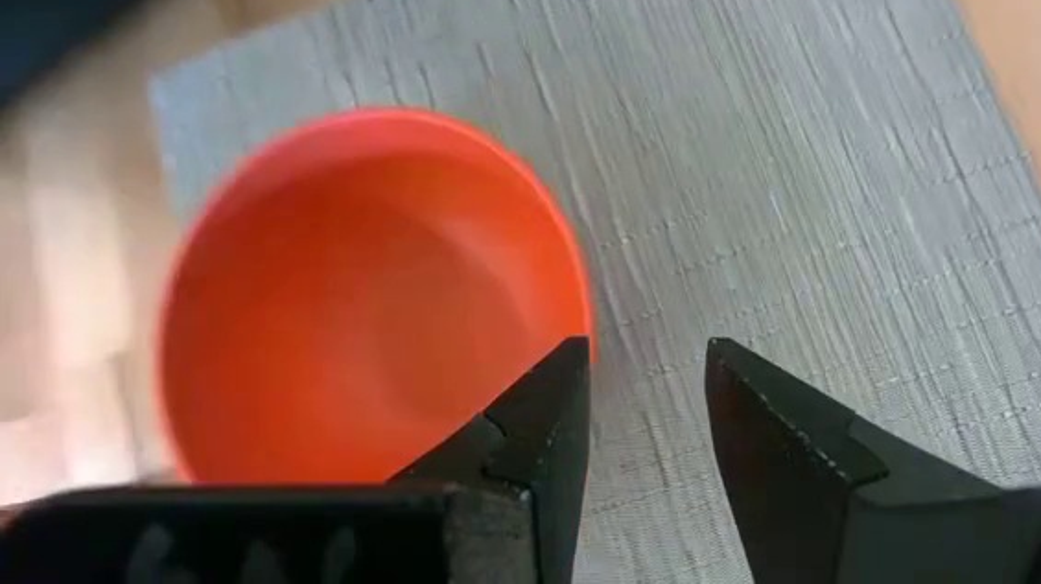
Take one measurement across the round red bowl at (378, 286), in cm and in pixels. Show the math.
True span ≈ 13.9 cm
Edges: (166, 428), (526, 168)
Apparent span = √((526 - 166)² + (428 - 168)²) = 444 px
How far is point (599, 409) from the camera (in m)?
0.242
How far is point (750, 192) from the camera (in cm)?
24.7
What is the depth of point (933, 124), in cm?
23.9
